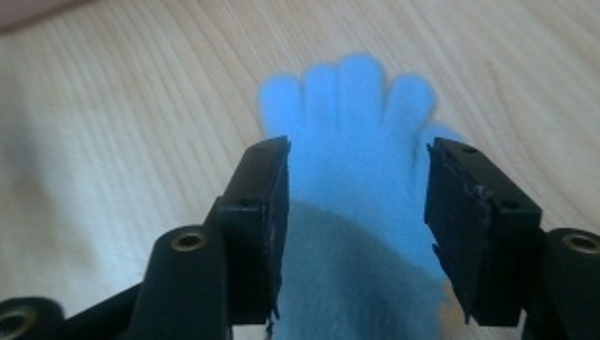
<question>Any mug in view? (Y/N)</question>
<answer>N</answer>
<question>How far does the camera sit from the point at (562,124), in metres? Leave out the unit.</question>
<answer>0.173</answer>
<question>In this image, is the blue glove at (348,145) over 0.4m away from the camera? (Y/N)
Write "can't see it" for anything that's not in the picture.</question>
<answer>N</answer>
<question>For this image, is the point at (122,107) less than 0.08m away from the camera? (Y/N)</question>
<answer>N</answer>
